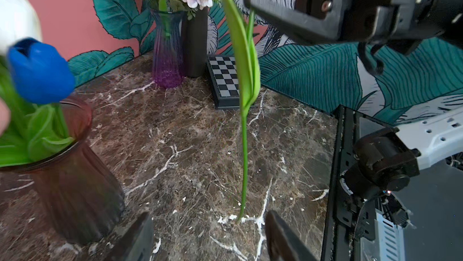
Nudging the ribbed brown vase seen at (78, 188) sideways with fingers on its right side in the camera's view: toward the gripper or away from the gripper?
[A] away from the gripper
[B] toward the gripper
[A] away from the gripper
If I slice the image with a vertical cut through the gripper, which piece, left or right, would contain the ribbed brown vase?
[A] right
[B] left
[B] left
